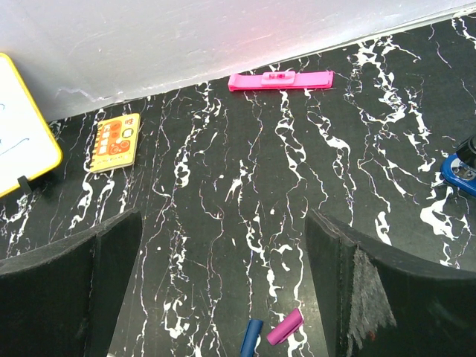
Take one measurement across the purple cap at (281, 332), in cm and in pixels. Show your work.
Physical size ~ 4.2 cm
Endpoints: (270, 343), (301, 314)
Apparent size = sqrt((301 - 270)**2 + (343 - 314)**2) = 42 px
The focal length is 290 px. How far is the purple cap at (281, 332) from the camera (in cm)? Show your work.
Distance from the camera = focal length * physical size / apparent size = 290 * 4.2 / 42 = 29.0 cm
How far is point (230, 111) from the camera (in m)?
0.46
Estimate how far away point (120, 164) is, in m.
0.46
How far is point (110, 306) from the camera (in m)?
0.11
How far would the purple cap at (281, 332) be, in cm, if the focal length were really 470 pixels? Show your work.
Distance from the camera = focal length * physical size / apparent size = 470 * 4.2 / 42 = 47.0 cm
